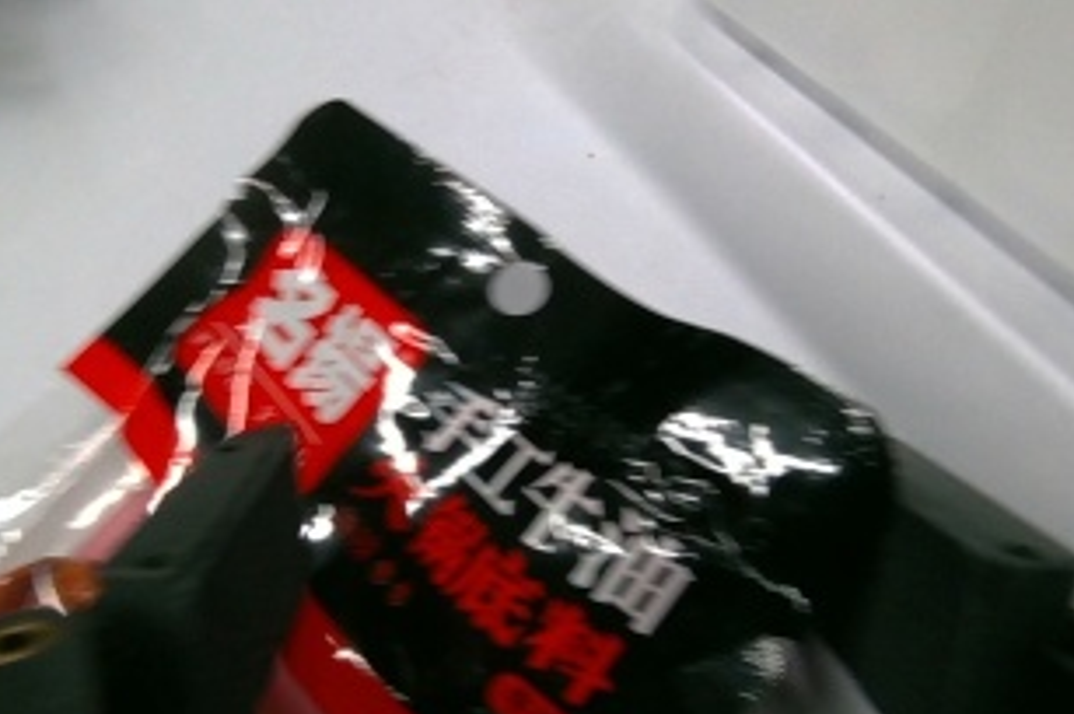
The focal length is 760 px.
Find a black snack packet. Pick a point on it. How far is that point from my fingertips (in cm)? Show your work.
Where the fingertips would meet: at (538, 460), depth: about 11.2 cm
Black snack packet: at (599, 495), depth: about 8.6 cm
Forward = object depth - fingertip depth = 8.6 - 11.2 = -2.6 cm
Right of the fingertips: about 0.5 cm
Down from the fingertips: about 0.2 cm
Total distance = sqrt(forward^2 + right^2 + down^2) = sqrt((-2.6)^2 + 0.5^2 + 0.2^2) = 2.7 cm
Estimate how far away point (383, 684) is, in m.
0.09
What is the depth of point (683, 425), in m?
0.09
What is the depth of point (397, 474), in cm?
9.5
